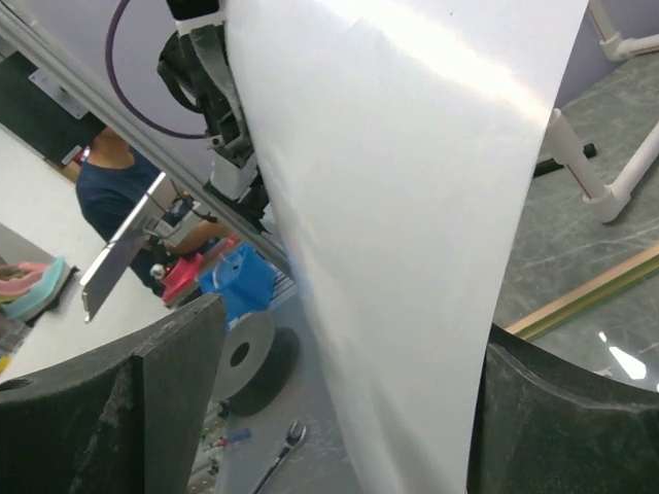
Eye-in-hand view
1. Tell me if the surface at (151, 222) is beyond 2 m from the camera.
no
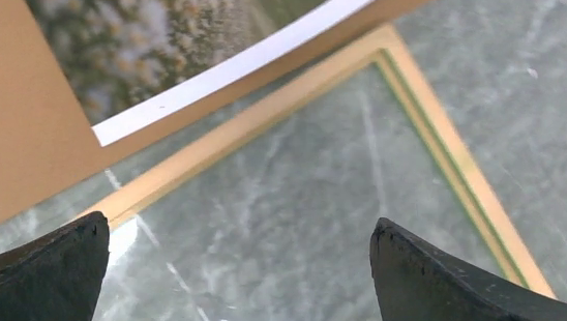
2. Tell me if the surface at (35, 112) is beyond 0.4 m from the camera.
no
